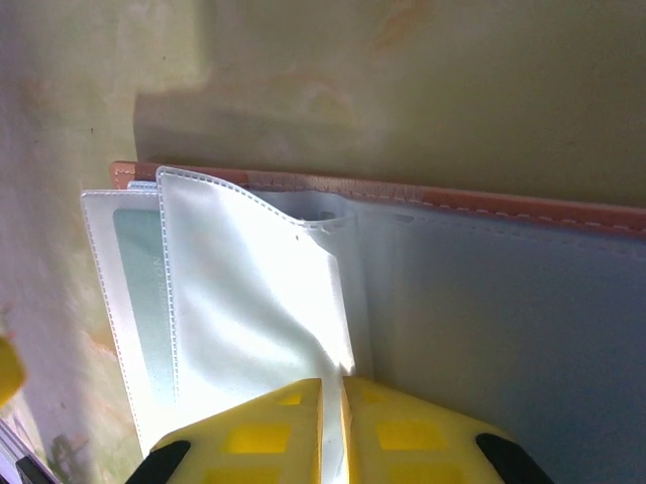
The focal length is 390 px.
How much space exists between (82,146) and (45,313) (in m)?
0.133

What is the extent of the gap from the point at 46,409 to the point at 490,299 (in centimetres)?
34.6

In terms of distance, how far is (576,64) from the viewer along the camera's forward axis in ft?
0.179

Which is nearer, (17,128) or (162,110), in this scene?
(162,110)

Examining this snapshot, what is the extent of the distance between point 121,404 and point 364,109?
19.8cm

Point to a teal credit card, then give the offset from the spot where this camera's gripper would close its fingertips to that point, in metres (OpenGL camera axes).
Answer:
[136,292], offset (-0.055, 0.022, -0.017)

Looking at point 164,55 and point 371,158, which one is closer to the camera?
point 371,158

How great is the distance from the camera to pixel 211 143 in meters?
0.103

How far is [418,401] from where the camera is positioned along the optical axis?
75mm

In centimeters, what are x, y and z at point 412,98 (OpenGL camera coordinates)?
(1.5, 2.6, -6.9)

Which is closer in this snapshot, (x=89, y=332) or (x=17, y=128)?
(x=17, y=128)

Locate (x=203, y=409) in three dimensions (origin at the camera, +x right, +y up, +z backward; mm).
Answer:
(-37, -51, -119)

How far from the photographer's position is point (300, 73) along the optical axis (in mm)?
81

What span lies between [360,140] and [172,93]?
6.0 centimetres

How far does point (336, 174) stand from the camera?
83 millimetres

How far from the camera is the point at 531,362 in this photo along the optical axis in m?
0.069

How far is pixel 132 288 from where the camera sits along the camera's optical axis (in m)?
0.109

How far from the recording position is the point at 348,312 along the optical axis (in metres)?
0.084
